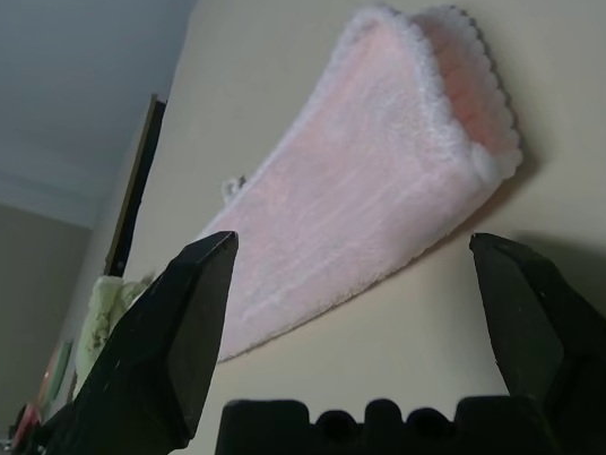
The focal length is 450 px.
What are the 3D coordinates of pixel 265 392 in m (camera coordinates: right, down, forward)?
(-0.019, 0.084, 0.228)

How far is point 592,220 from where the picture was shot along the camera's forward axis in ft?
0.37

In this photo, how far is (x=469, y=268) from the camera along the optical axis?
14.0 cm

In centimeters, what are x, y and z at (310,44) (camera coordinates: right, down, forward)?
(0.6, -13.3, 31.9)

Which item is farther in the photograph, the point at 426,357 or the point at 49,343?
the point at 49,343

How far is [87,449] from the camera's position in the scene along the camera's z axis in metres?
0.06

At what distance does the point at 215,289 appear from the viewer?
4.27 inches

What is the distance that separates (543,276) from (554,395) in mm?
25

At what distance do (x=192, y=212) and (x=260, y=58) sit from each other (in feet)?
0.58

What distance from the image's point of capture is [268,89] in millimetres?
375

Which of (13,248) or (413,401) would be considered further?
(13,248)

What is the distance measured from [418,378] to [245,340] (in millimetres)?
125

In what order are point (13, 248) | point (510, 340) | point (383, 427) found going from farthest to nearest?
point (13, 248) → point (510, 340) → point (383, 427)

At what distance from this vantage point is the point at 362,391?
164 mm

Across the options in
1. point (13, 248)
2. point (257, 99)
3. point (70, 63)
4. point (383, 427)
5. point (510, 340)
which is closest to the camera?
point (383, 427)

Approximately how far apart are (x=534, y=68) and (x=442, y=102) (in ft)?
0.10

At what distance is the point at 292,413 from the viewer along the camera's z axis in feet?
0.21

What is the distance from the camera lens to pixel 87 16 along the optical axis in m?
1.54

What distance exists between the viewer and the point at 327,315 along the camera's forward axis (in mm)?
200

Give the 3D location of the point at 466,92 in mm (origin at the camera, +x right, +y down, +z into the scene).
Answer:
(57, -47, 152)

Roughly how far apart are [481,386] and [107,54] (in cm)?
189.7

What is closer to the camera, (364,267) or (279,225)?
(364,267)

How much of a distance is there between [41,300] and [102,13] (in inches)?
61.50
